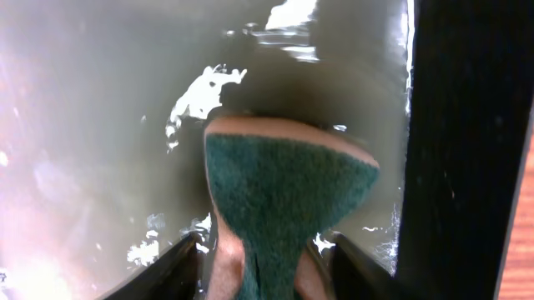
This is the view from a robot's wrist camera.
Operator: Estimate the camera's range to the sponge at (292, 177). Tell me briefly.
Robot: That's 8.0 cm.
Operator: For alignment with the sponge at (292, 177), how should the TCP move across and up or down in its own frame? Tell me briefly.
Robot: Correction is 0.8 cm to the right and 3.0 cm up.
